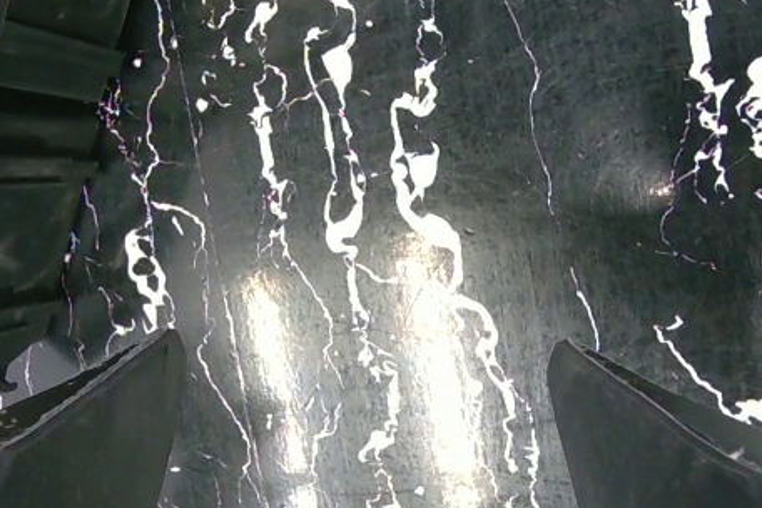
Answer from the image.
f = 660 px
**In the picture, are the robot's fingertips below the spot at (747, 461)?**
no

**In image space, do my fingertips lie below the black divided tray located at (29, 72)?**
yes

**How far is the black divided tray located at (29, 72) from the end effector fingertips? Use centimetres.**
24.5 centimetres

